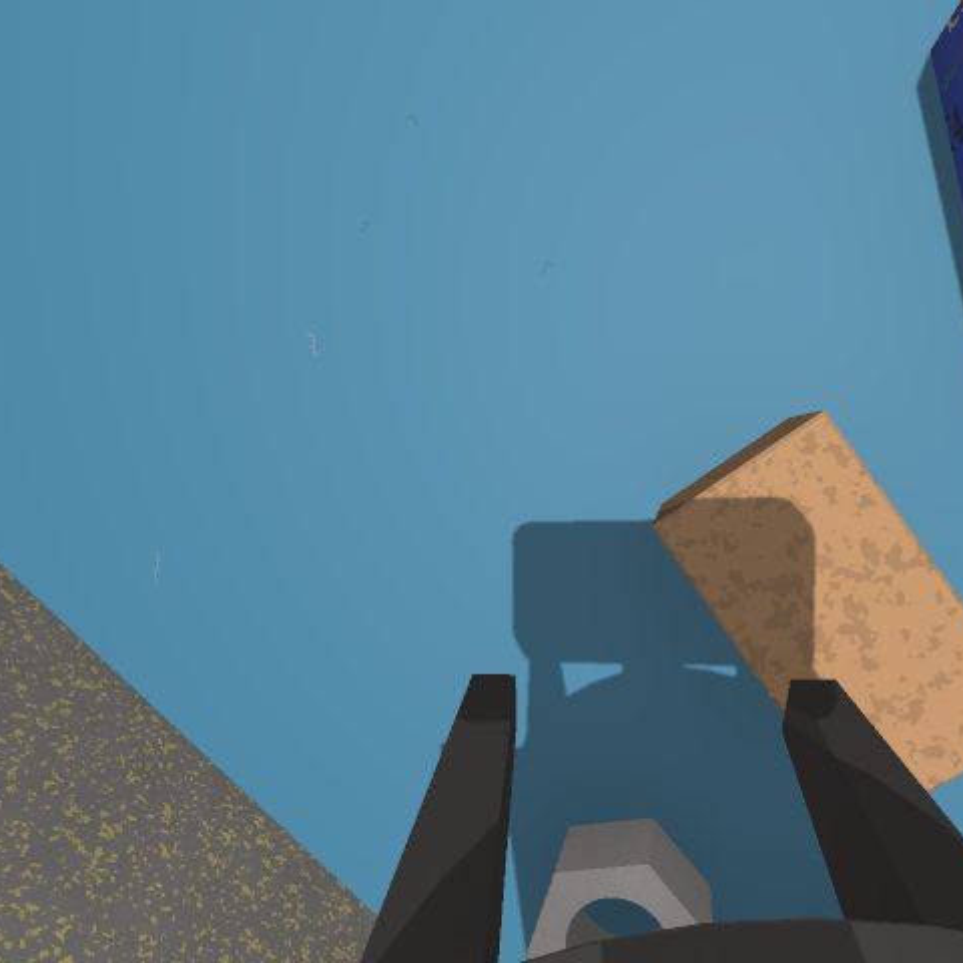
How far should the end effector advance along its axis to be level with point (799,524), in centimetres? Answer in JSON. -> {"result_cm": 2.0}
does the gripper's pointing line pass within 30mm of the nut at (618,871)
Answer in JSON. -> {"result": false}
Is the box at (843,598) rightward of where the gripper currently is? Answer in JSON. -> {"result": true}
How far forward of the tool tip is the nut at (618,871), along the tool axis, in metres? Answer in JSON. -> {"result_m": 0.021}
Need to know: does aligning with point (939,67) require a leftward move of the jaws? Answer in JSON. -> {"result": false}
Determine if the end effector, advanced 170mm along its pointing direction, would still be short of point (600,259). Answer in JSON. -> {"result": false}
